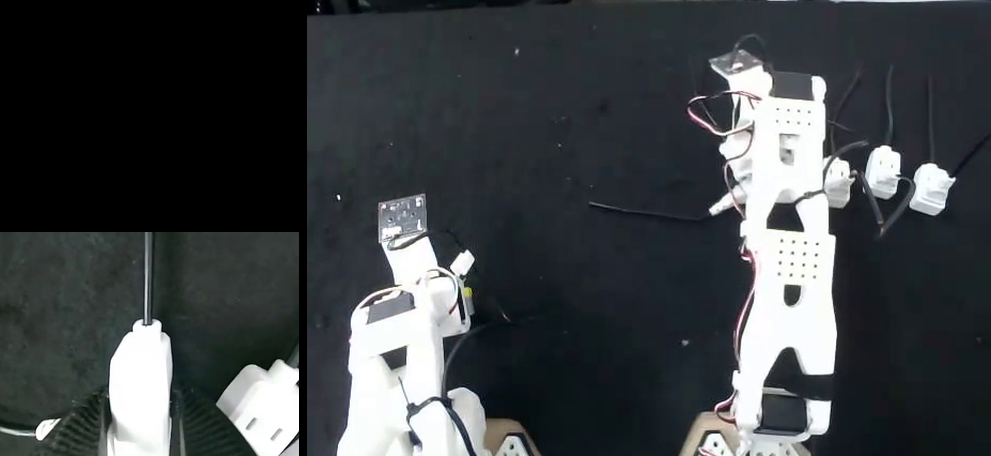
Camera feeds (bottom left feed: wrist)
Judging from the image, how far is point (196, 245) from the white socket at (140, 366), in mm? Roughly is fine.
47
Roughly how much farther back than the white socket at (140, 366) is point (226, 390), in mm? Roughly is fine.
22
How much distance separates the camera from point (170, 330), in mm? Roughly is fine.
113
What distance separates point (220, 425) from the camera, in mm? Roughly is fine.
96
Which one is more in the foreground, point (175, 387) or point (196, 245)?
point (196, 245)
How much distance separates the camera from point (68, 350), in mm? Roughly is fine.
120
What's the depth to point (61, 302), in mm? Roughly is fine.
111
How far is point (226, 390) to point (175, 387), in mm? Roughly is fine.
23
